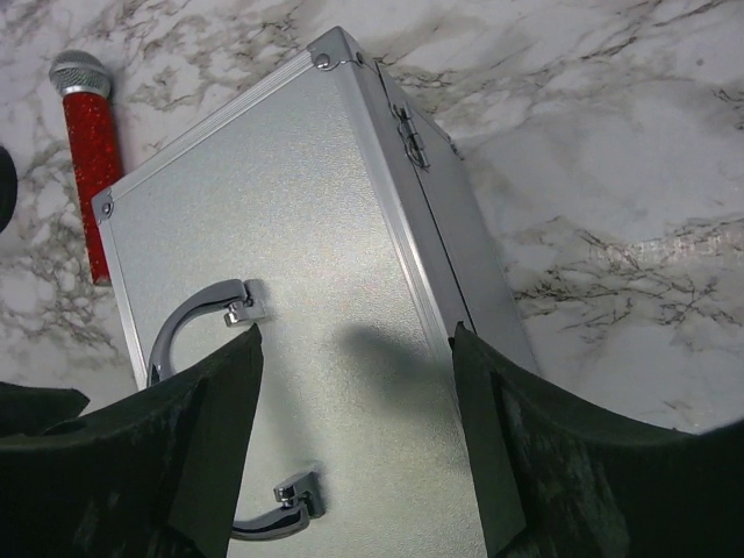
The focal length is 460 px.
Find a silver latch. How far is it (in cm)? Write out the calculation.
Pixel: (412, 138)
Edges: (400, 106), (421, 168)
Apparent size = sqrt((421 - 400)^2 + (168 - 106)^2) = 65 px
Real size: about 2.9 cm
Depth = focal length * real size / apparent size = 460 * 2.9 / 65 = 20.5 cm
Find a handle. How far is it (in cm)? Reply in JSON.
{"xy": [298, 494], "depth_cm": 17.0}
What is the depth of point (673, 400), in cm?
26.1
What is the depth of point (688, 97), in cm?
25.7
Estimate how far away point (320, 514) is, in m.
0.174
